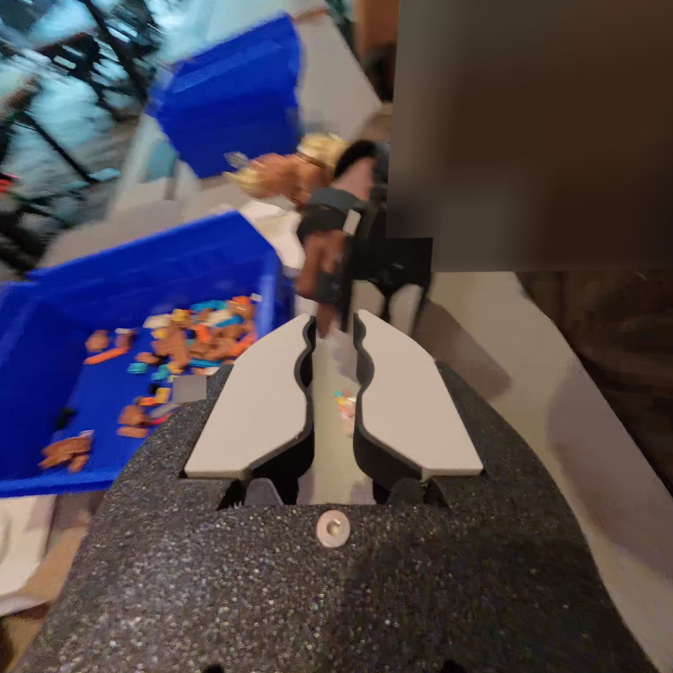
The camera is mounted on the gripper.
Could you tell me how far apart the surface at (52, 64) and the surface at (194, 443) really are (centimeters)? around 484.1 cm
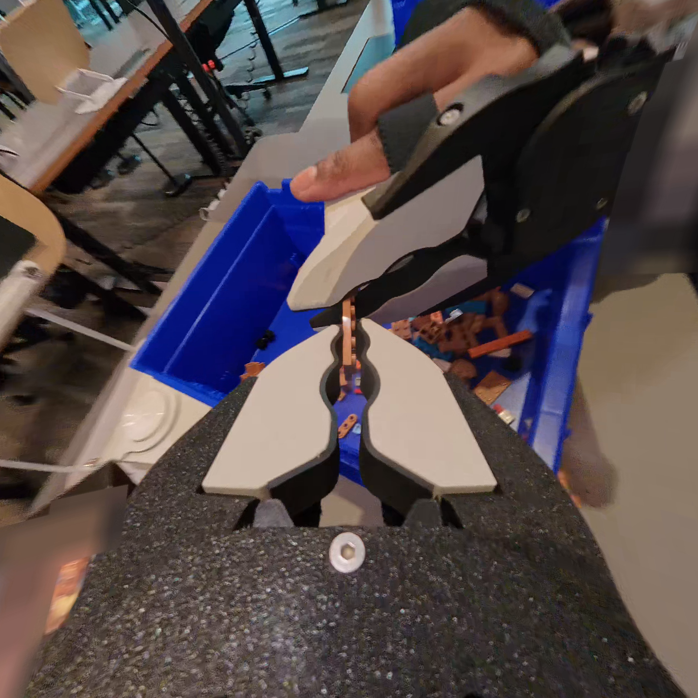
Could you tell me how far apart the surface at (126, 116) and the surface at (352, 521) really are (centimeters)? around 193.1 cm
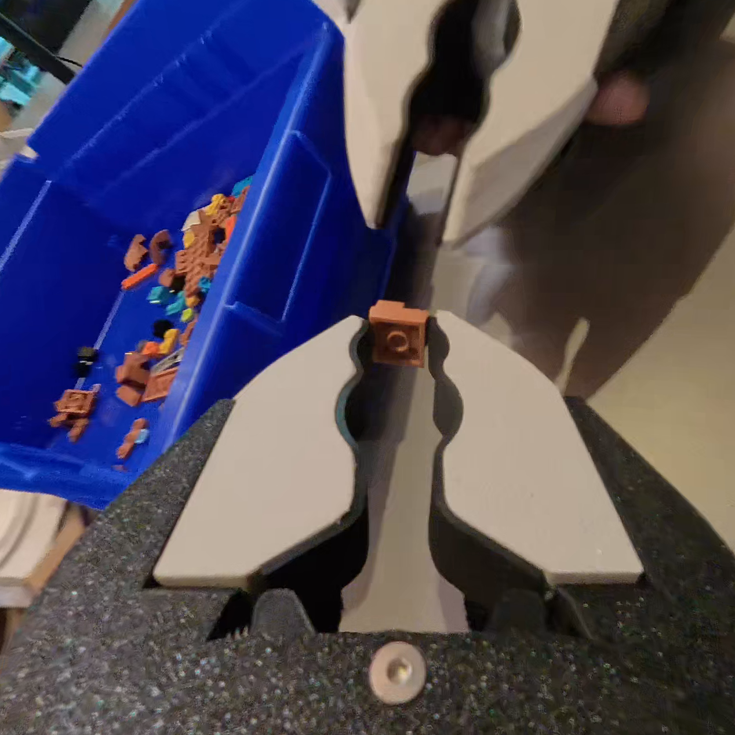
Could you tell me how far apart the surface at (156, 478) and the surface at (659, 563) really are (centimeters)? around 7.8 cm
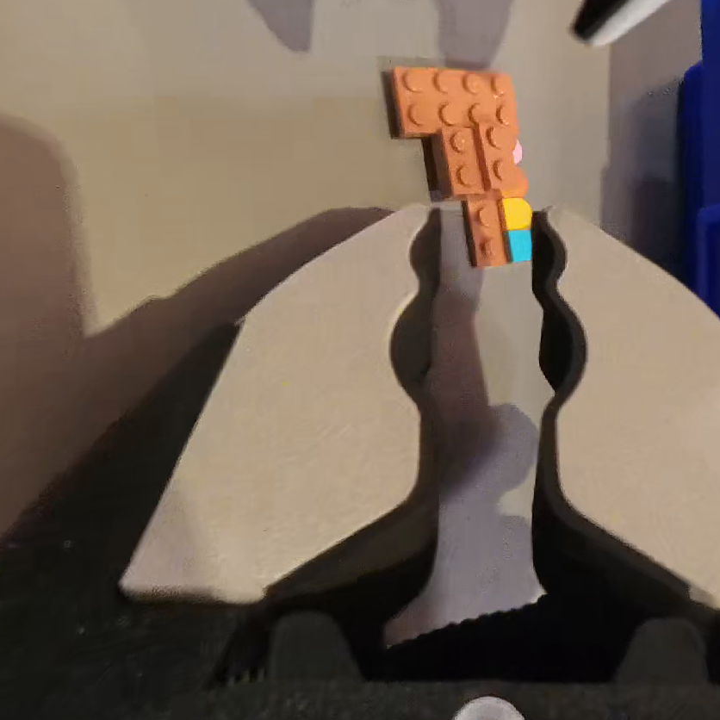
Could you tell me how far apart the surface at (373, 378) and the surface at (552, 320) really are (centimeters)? around 2.9 cm
